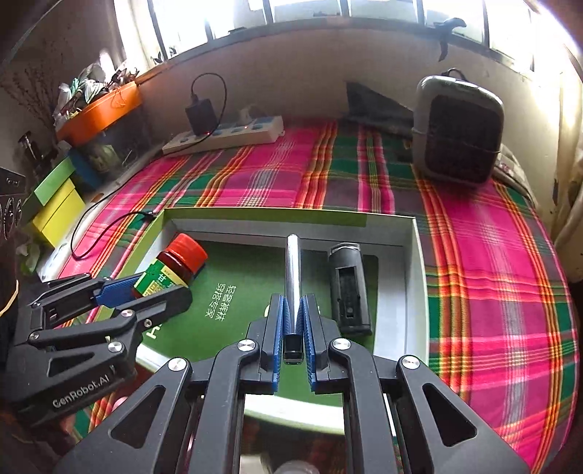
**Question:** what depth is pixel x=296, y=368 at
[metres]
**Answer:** 0.132 metres.

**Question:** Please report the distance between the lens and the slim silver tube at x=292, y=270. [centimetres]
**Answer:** 12.5 centimetres.

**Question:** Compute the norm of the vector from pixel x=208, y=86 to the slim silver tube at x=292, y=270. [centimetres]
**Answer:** 47.8 centimetres.

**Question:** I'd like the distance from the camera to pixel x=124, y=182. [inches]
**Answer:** 15.7 inches.

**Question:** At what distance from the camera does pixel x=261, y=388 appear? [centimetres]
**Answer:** 6.6 centimetres.

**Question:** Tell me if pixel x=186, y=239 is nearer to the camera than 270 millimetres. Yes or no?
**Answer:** Yes.

